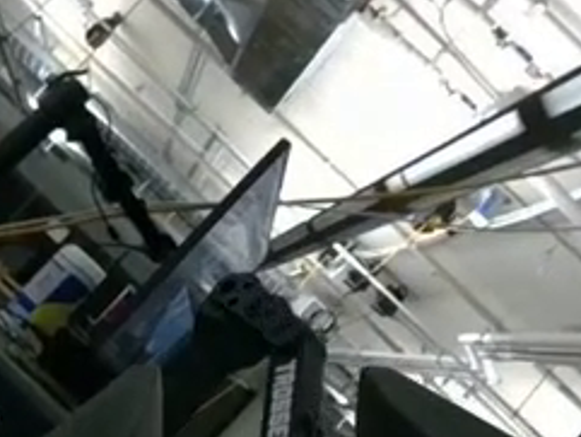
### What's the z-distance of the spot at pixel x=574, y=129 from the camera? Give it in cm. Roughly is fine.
around 253 cm

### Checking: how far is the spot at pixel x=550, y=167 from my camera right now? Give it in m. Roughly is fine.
around 2.92 m

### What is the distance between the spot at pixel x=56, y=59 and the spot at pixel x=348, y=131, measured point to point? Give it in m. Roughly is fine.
around 2.06 m

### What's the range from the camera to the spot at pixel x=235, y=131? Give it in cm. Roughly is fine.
around 510 cm

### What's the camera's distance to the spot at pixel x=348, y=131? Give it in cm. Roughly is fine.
around 442 cm

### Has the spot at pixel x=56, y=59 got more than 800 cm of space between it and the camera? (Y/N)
N

